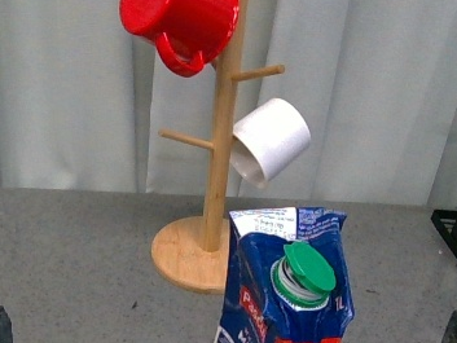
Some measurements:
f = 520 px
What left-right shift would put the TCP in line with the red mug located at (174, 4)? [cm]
1.1 centimeters to the left.
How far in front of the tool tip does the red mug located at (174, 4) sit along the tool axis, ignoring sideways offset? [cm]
32.8 centimeters.
